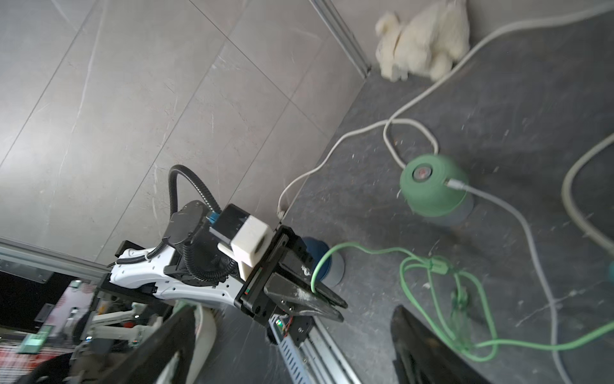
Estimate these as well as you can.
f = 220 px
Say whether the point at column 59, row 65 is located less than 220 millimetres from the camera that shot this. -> no
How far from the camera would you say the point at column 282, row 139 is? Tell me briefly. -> About 779 millimetres from the camera.
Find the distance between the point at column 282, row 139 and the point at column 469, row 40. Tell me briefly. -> Best guess: 557 millimetres.
